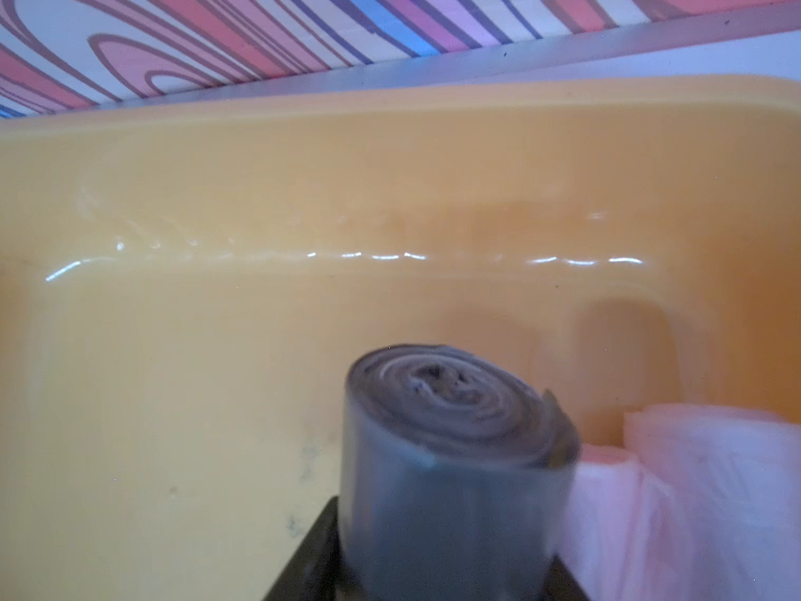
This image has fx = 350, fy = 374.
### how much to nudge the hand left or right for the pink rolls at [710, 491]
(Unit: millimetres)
80 millimetres right

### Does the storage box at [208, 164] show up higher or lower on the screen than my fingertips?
Higher

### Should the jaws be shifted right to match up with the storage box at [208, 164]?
No

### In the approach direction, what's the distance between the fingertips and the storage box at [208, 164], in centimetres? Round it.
7 centimetres

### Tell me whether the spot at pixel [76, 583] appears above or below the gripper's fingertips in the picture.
Below

